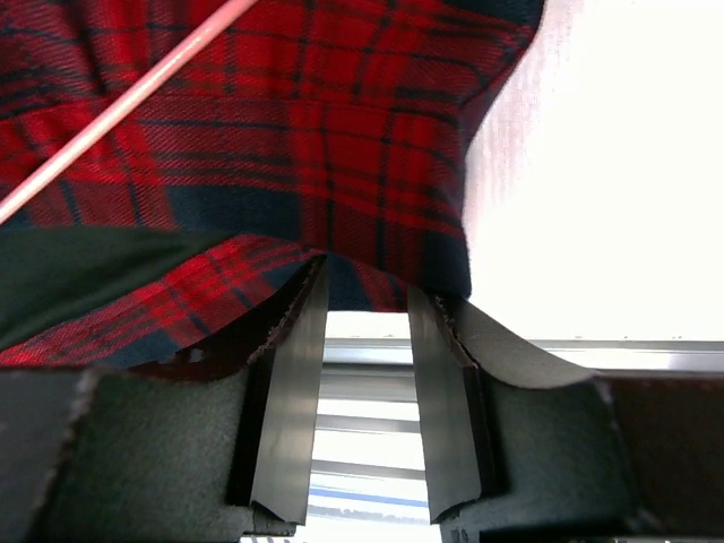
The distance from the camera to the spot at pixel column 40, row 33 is 129 mm.
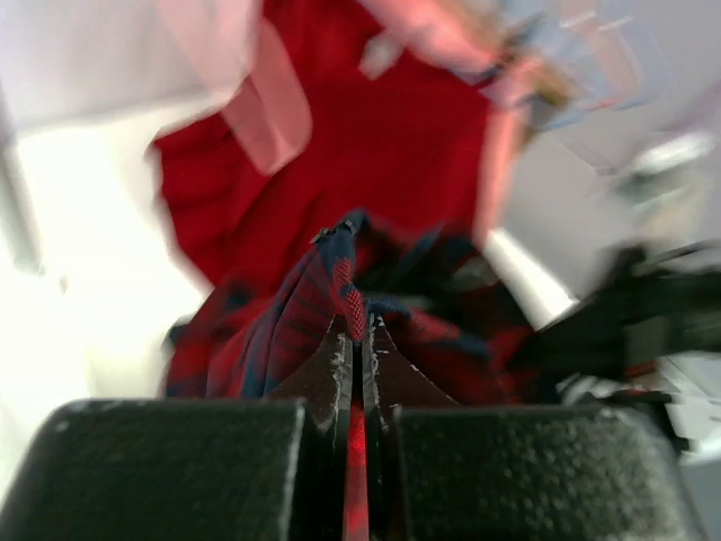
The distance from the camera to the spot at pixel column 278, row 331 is 146 mm.
